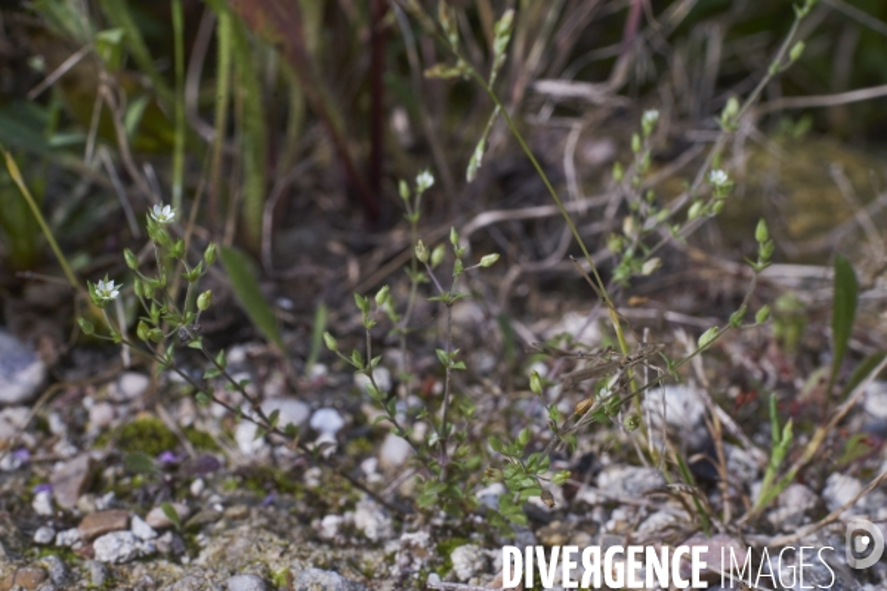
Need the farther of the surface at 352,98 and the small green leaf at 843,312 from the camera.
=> Looks like the surface at 352,98.
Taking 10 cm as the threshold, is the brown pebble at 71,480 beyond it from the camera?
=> Yes.
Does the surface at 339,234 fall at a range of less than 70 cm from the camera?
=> Yes.
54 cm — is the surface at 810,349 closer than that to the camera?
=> Yes.
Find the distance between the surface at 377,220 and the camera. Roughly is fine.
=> Roughly 28 cm.
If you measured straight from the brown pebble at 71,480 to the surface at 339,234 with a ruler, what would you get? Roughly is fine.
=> Straight line: 8 cm.
